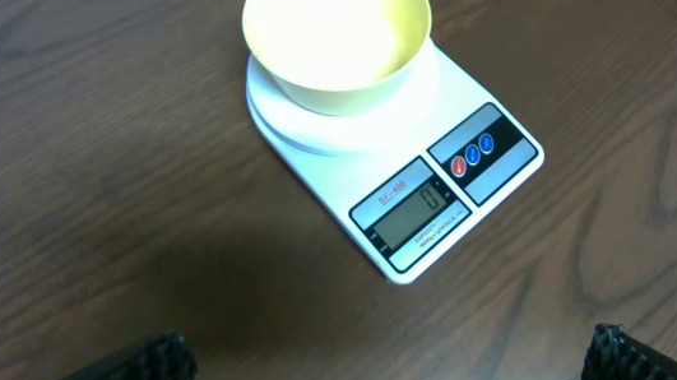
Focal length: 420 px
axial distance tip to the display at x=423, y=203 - 18.5 cm
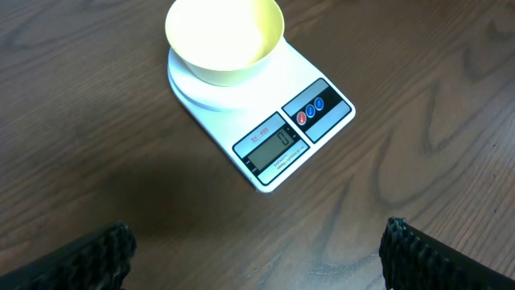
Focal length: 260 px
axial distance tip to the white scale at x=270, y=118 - 20.4 cm
